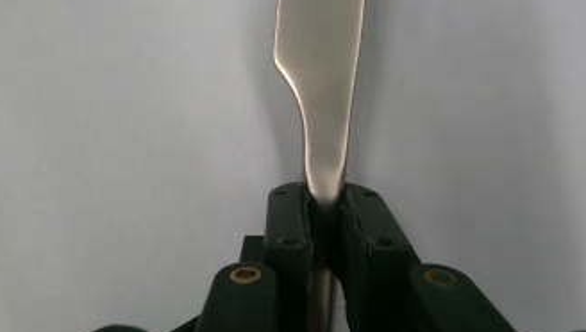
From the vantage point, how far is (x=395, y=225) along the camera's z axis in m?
0.079

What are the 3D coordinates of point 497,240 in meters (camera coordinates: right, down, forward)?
(0.062, 0.022, 0.117)

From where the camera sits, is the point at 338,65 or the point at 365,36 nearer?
the point at 338,65

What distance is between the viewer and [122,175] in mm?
112

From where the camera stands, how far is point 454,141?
0.115m

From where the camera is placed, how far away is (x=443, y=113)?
0.115 metres

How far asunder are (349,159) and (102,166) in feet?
0.233

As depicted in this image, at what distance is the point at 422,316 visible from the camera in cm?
6.2

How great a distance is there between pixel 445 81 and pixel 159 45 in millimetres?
83

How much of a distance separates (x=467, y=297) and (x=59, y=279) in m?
0.111

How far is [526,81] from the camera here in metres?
0.116

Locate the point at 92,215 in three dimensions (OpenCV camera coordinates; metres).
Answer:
(-0.059, 0.015, 0.112)

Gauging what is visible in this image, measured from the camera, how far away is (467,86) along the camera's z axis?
0.378ft

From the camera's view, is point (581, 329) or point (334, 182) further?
point (581, 329)

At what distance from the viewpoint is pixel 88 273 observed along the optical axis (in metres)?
0.113

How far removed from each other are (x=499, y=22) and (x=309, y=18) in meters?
0.063

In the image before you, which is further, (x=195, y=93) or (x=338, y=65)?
(x=195, y=93)
